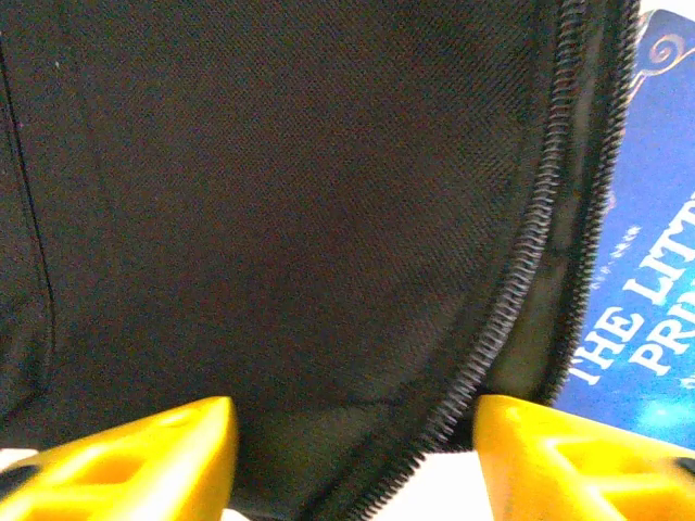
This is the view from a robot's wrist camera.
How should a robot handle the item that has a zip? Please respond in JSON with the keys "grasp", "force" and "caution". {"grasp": "pinch a fold or edge of the fabric", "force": "moderate", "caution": "avoid snagging the zip teeth, and expect the fabric to deform"}
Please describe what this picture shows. The picture shows a black fabric item with an open, curved zip, beside a partly visible blue cover with white lettering, with two yellow gripper fingers in the lower corners.
Give the depth of the curved zip seen at column 521, row 272 relative to the camera. [cm] Leave out the unit. 8.6
From where the camera stands, is the point at column 605, row 334 or the point at column 134, row 122 closer? point at column 134, row 122
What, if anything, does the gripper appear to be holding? Nothing appears to be held.
